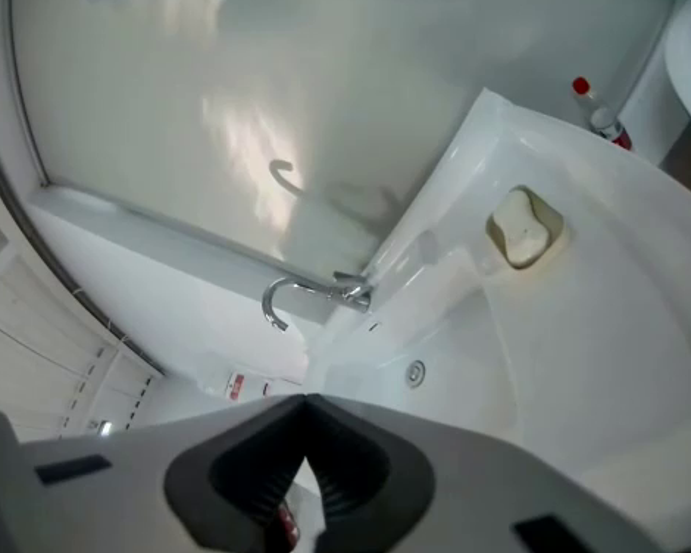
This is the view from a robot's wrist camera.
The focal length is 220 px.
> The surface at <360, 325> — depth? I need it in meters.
0.589 m
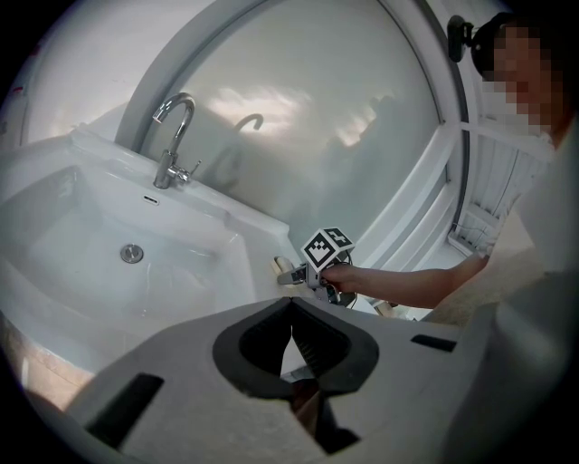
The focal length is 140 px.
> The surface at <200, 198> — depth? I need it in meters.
0.411 m
